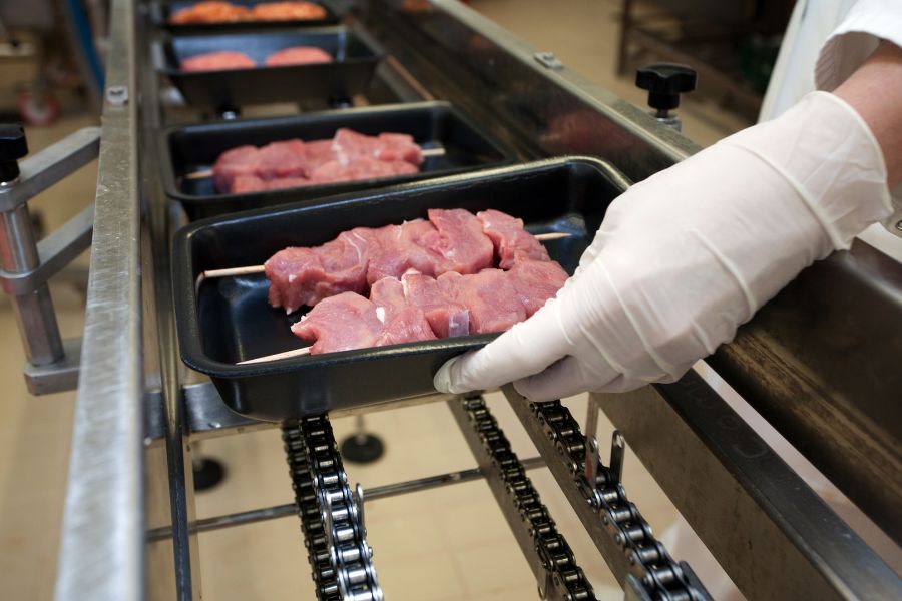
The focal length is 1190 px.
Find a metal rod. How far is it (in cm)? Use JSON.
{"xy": [370, 496], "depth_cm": 66.8}
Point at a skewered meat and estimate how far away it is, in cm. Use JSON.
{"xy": [386, 256], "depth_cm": 61.2}
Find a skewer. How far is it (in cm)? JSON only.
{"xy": [261, 267], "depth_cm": 61.1}
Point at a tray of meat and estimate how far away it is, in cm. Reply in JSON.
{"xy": [378, 281], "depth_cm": 60.1}
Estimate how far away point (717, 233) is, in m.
0.484
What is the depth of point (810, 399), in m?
0.505
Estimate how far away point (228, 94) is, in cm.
87.0
